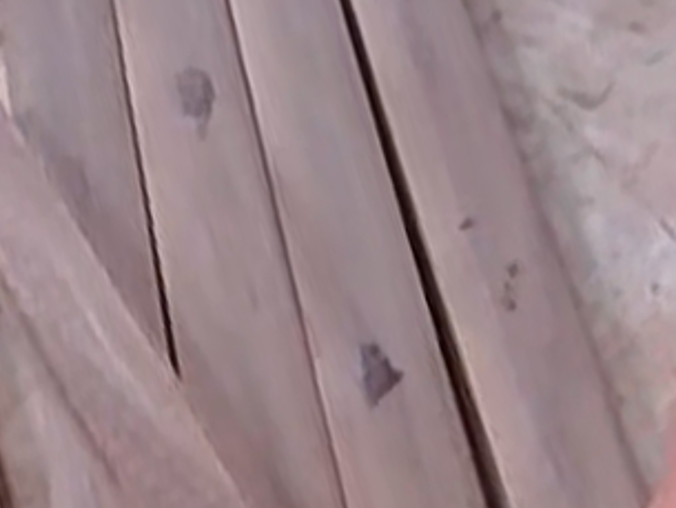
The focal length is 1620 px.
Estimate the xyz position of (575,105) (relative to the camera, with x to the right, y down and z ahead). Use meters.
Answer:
(0.101, -0.063, 0.697)

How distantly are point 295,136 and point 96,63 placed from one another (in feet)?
0.285

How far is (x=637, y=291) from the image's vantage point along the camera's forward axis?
63.1 cm

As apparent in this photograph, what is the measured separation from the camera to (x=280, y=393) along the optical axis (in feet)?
1.843

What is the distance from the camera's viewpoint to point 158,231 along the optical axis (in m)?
0.605

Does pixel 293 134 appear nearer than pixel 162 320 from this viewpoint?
No

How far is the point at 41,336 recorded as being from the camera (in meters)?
0.554

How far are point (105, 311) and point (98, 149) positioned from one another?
88 mm

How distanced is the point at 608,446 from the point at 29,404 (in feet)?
0.684

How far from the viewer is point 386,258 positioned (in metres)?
0.607

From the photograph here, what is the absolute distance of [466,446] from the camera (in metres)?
0.554

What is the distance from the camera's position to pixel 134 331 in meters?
0.566

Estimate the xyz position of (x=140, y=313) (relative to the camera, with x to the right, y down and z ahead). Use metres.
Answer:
(-0.070, 0.021, 0.574)

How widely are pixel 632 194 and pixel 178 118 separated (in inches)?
7.30

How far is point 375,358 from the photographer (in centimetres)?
57.7

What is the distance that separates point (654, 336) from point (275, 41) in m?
0.199

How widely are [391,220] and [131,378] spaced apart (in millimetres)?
128

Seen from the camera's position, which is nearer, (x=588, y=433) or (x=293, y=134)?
(x=588, y=433)

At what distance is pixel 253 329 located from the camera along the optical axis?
580 mm

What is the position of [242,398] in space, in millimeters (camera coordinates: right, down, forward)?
(-33, 50, 557)
